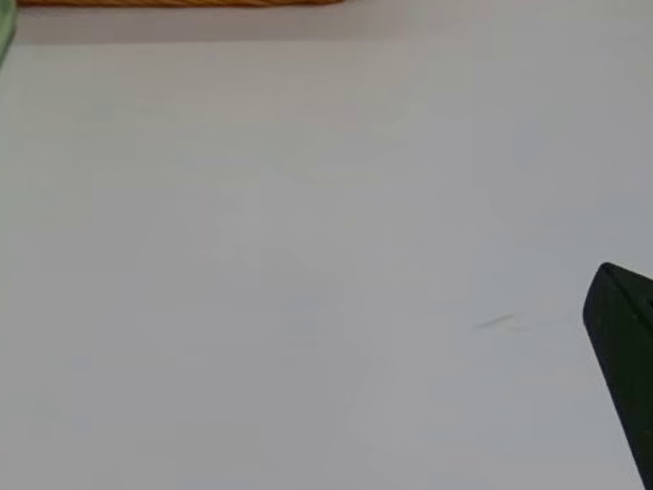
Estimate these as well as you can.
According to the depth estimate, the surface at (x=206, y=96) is 0.388 m from the camera.
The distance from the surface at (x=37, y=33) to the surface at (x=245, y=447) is 0.282 m.
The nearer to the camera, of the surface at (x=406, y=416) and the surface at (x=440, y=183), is the surface at (x=406, y=416).
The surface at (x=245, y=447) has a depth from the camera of 0.235 m.
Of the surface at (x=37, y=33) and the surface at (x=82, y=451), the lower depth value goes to the surface at (x=82, y=451).
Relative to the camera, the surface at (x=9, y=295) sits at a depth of 0.276 m.
